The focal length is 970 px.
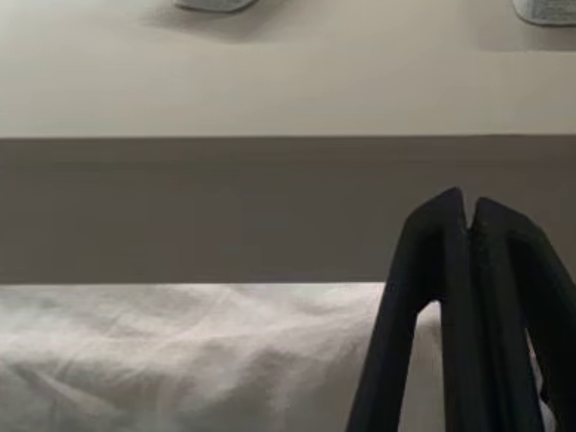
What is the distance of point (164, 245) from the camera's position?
0.50m

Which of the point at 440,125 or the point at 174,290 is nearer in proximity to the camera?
the point at 440,125

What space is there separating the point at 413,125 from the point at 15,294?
0.48 metres

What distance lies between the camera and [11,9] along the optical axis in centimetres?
55.8

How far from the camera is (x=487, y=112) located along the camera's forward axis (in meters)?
0.46

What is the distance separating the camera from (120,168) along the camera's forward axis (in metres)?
0.47

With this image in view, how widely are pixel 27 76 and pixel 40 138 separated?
5.6 cm

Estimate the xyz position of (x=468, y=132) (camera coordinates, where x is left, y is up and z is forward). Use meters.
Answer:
(-0.083, 0.038, 0.444)

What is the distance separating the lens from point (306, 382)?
74.5 cm

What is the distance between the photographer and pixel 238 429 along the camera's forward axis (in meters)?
0.76

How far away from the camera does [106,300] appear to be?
81.1cm

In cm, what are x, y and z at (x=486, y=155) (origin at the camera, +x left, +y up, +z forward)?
(-9.2, 2.8, 44.8)

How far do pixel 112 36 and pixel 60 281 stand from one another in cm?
13.2

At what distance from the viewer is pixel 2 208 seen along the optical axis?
0.49m

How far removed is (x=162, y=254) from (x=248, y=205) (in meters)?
0.06

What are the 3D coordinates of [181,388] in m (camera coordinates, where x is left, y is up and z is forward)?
(0.082, -0.135, 0.764)

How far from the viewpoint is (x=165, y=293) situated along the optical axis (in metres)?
0.81

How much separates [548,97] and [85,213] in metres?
0.23

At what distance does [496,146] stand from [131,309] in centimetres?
43.7
